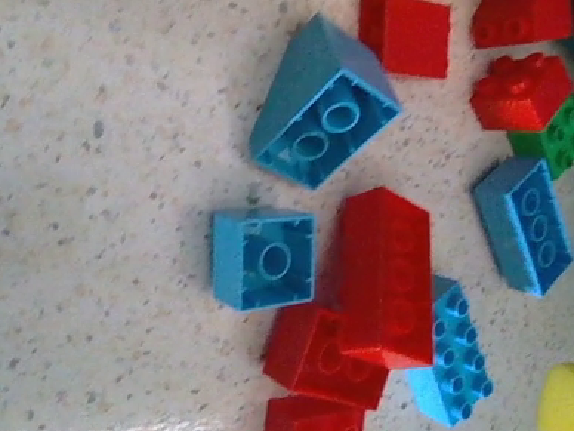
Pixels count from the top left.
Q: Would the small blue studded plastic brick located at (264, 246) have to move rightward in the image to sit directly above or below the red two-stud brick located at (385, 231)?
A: Yes.
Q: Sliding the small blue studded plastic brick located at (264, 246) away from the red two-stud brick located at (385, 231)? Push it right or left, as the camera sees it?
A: Left.
